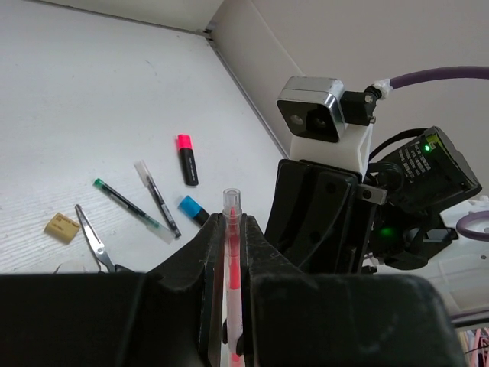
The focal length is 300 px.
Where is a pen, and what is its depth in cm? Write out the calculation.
Location: (147, 179)
Edge pixels: (138, 162), (178, 237)
Apparent size = √((178 - 138)² + (237 - 162)²) = 85 px
Physical size ≈ 14.1 cm
Distance from the camera = focal length × physical size / apparent size = 300 × 14.1 / 85 = 49.8 cm
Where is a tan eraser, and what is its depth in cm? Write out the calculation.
Location: (59, 227)
Edge pixels: (50, 221), (75, 235)
Apparent size = √((75 - 50)² + (235 - 221)²) = 29 px
Physical size ≈ 3.3 cm
Distance from the camera = focal length × physical size / apparent size = 300 × 3.3 / 29 = 34.1 cm
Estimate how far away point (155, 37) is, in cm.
69.9
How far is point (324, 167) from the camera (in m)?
0.208
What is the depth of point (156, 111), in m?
0.580
